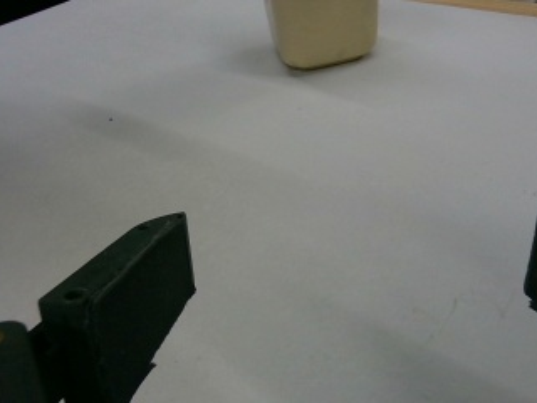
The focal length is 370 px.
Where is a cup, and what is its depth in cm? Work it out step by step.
Pixel: (324, 29)
Edges: (272, 35), (376, 35)
Span in the image = 376 - 272 = 104 px
True span ~ 8.2 cm
Distance = focal length * true span / span in the image = 370 * 8.2 / 104 = 29.2 cm
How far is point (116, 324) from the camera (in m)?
0.064
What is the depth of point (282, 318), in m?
0.153
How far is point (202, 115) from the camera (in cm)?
26.7
